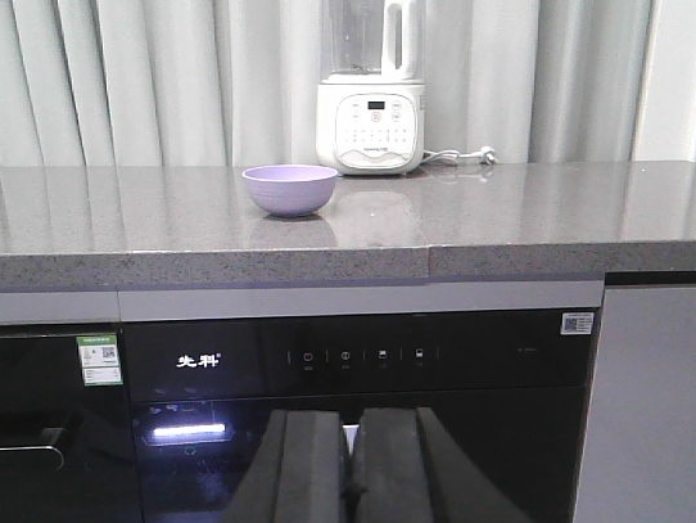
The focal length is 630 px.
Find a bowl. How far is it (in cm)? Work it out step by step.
Position in the image: (283, 189)
Opposite edges: (248, 190), (331, 190)
Size in the image = 331 - 248 = 83 px
Physical size ≈ 11.4 cm
Depth = focal length · physical size / size in the image = 630 · 11.4 / 83 = 86.5 cm
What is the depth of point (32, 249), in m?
0.739
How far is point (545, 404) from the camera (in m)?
0.851
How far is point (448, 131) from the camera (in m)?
1.355
